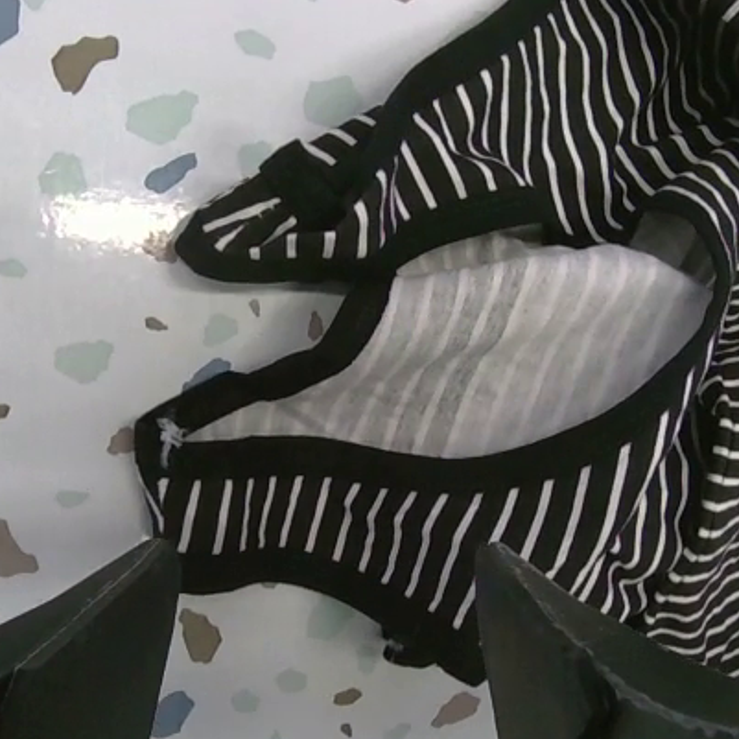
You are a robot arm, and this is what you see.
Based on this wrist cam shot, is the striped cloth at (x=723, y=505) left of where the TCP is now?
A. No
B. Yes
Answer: A
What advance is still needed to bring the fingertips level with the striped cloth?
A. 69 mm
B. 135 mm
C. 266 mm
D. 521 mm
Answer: A
